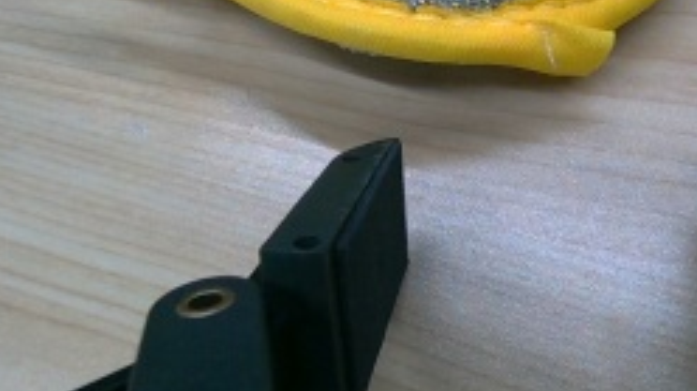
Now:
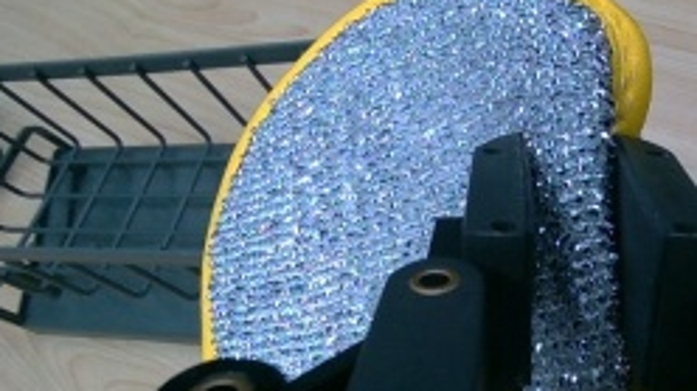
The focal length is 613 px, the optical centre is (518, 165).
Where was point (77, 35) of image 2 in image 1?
out of view
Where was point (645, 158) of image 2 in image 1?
on the gripper
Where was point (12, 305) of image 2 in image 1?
out of view
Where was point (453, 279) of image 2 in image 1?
on the gripper
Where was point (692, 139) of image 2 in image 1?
out of view
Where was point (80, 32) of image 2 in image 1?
out of view
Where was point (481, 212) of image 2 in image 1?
on the gripper
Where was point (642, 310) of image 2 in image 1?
on the gripper
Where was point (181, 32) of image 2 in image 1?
out of view
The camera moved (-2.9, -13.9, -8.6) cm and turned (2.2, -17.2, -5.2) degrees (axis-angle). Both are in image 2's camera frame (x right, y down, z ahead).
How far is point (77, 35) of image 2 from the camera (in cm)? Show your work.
In image 1: out of view, so can't triangulate
Depth ≈ 45.5 cm
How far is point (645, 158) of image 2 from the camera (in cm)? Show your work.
In image 1: it moves with the camera, so can't triangulate
Depth ≈ 9.4 cm
